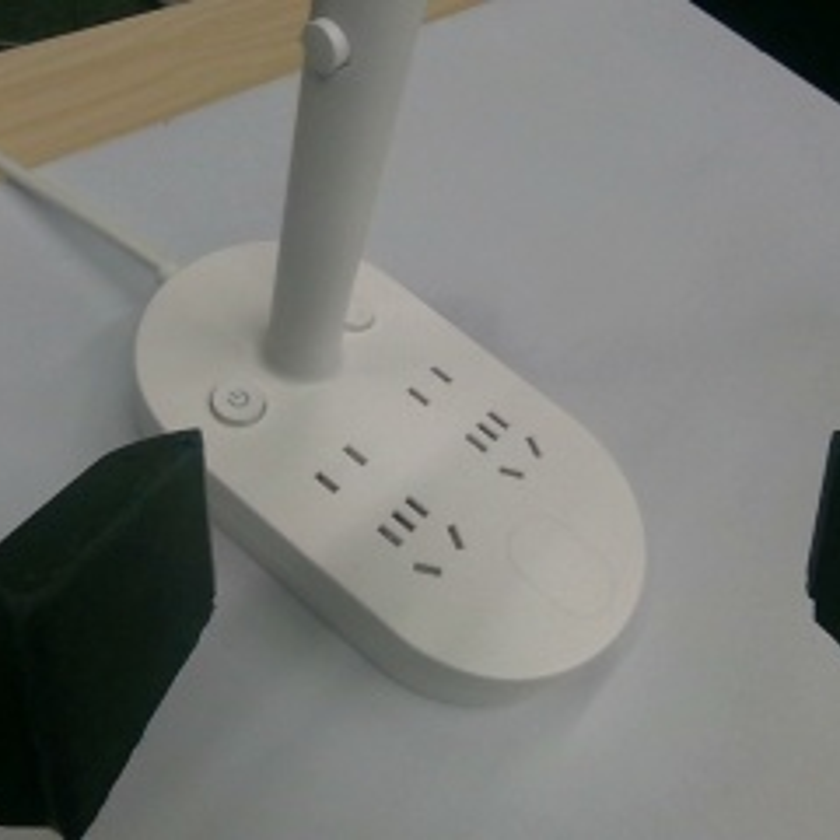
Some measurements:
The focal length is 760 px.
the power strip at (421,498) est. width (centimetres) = 10.0
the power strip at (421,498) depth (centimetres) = 22.6
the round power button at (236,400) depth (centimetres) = 22.5
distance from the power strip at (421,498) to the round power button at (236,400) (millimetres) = 62
